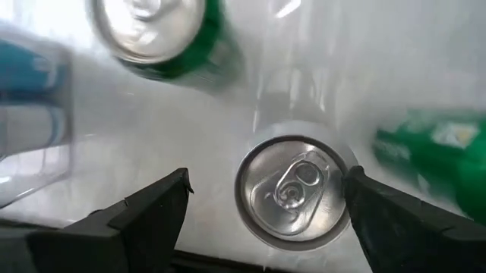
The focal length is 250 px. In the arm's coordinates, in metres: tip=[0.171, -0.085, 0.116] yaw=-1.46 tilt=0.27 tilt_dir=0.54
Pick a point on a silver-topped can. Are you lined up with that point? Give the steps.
Silver-topped can: pixel (292, 189)
Spot straight below the gripper: (267, 179)
Gap right in the picture ≈ 0.011 m
Gap up in the picture ≈ -0.005 m
Picture right, in the arm's axes = (cos(yaw), sin(yaw)) = (cos(-1.46), sin(-1.46)) = (0.111, -0.994)
Picture up, in the arm's axes = (-sin(yaw), cos(yaw)) = (0.994, 0.111)
Move = gap right × picture right + gap up × picture up = 0.011 × (0.111, -0.994) + (-0.005) × (0.994, 0.111) = (-0.004, -0.011) m
New position = tip + move = (0.171, -0.085) + (-0.004, -0.011) = (0.167, -0.096) m
Length of the move = √((-0.004)² + (-0.011)²) = 0.012 m
Lined up (within 0.02 m)? 0.012 < 0.02, so yes
